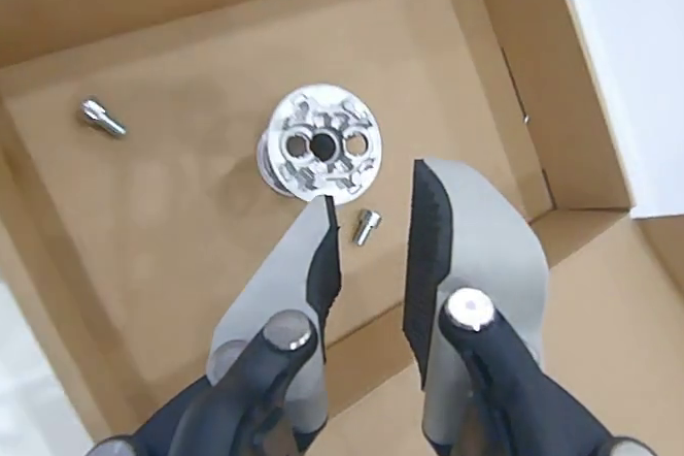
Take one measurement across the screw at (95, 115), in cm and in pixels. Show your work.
True size ≈ 2.4 cm
Opposite edges: (81, 102), (120, 138)
Size in pixels = √((120 − 81)² + (138 − 102)²) = 53 px
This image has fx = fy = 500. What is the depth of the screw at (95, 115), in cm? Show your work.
Distance = focal length × true size ÷ size in pixels = 500 × 2.4 ÷ 53 = 22.6 cm
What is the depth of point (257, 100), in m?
0.275
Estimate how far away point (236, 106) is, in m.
0.270
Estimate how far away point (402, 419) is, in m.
0.238
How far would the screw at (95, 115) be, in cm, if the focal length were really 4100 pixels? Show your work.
Distance = focal length × true size ÷ size in pixels = 4100 × 2.4 ÷ 53 = 185.7 cm
